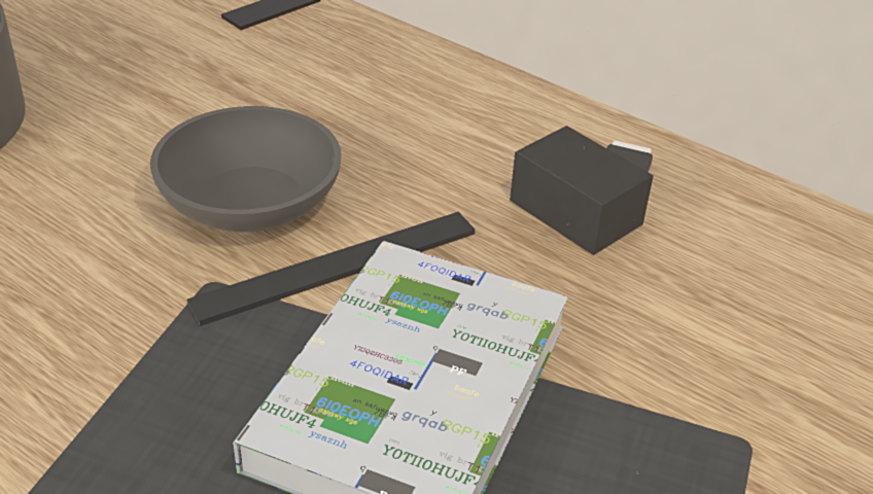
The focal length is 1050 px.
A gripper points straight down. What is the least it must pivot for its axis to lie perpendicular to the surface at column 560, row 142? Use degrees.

0°.

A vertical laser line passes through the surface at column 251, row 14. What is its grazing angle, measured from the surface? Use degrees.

90°.

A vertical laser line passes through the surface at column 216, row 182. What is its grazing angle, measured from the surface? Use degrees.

89°.

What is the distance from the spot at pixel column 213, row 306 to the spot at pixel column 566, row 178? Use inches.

9 inches.

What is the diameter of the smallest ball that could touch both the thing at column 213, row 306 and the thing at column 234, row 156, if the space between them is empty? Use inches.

1 inch.

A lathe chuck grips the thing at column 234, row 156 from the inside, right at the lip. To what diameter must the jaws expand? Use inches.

5 inches.

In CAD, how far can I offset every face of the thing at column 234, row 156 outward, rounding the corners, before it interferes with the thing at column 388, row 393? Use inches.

2 inches.

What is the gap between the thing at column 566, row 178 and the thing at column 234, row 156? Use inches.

5 inches.

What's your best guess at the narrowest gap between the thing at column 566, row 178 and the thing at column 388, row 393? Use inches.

3 inches.

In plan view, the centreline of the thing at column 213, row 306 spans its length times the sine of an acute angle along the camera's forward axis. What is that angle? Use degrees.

30°.

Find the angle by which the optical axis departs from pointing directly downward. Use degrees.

50°.

